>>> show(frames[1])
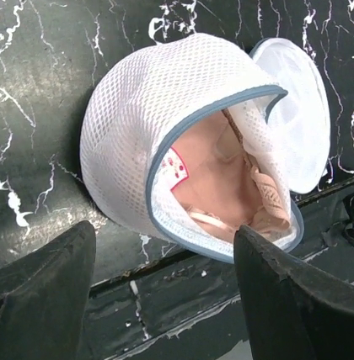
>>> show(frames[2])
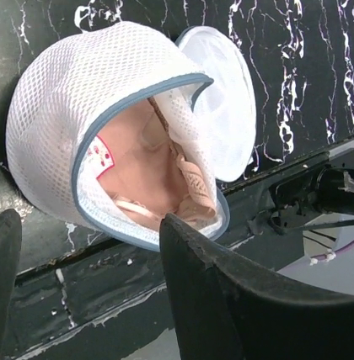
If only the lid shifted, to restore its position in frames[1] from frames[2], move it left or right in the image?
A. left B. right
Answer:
B
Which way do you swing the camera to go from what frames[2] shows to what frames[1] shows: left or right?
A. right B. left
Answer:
B
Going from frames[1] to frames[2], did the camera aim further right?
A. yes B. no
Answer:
A
